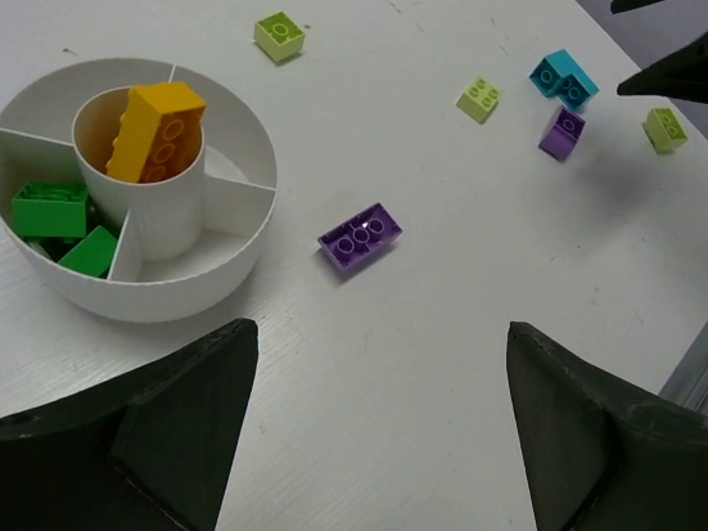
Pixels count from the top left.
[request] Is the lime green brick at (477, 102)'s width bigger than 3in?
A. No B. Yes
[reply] A
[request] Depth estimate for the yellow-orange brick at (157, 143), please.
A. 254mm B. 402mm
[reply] A
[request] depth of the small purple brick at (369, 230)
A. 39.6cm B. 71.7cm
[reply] A
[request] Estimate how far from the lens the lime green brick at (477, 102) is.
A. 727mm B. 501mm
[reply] B
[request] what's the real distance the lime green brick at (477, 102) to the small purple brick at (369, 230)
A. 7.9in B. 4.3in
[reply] A
